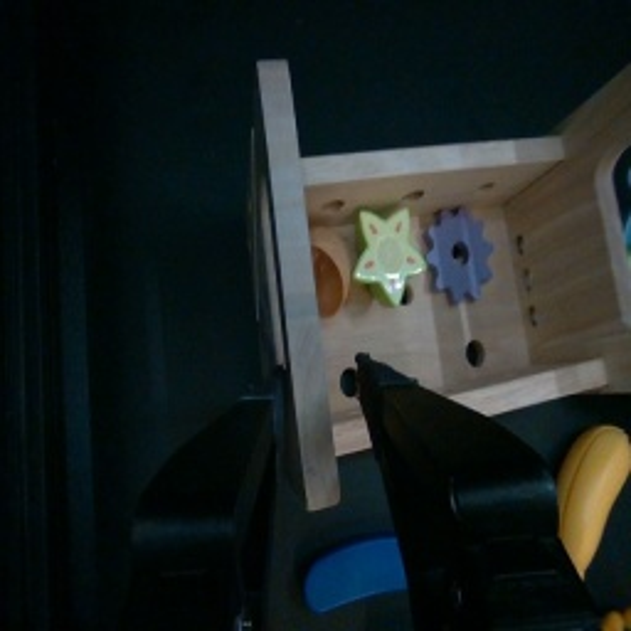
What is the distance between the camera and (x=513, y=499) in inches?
2.83

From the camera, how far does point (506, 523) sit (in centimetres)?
7.2

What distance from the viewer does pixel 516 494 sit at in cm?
7.2

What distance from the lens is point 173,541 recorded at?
0.069 meters

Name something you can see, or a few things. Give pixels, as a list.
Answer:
- blue-purple gear [462,255]
- yellow-green star [388,247]

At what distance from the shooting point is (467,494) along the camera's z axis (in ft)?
0.236
